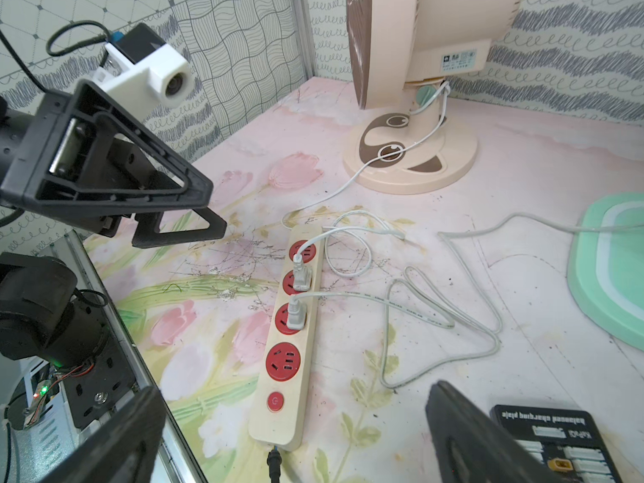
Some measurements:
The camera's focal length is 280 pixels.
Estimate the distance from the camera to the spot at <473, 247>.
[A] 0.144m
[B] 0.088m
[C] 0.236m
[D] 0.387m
D
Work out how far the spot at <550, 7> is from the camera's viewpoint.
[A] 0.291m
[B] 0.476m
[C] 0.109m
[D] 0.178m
B
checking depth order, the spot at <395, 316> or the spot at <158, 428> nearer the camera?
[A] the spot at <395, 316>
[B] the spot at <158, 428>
B
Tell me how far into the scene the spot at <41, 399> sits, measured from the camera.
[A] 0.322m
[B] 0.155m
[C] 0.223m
A
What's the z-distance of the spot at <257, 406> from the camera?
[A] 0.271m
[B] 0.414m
A
